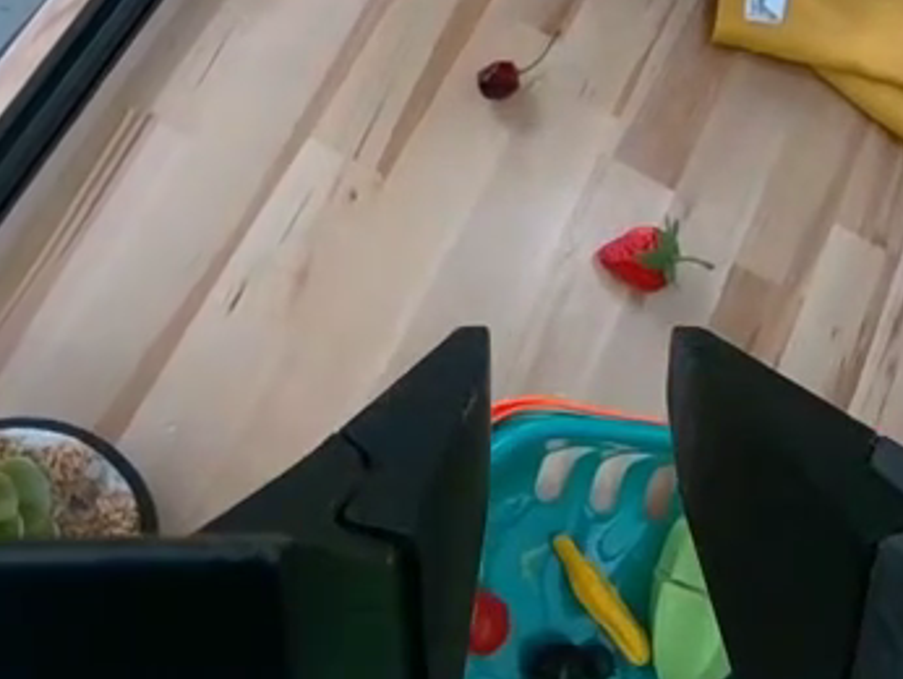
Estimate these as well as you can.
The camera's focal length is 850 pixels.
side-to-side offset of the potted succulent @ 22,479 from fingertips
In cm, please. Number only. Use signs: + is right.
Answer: -18.3
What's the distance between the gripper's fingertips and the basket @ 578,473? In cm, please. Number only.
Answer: 30.8
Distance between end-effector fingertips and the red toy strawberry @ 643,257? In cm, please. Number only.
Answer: 30.1
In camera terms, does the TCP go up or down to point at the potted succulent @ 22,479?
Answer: down
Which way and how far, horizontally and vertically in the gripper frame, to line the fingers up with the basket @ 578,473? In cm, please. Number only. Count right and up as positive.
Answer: (1.8, -19.3)
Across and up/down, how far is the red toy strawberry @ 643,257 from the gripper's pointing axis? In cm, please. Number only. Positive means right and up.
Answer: (4.9, -9.8)
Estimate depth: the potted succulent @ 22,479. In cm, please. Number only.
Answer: 29.2
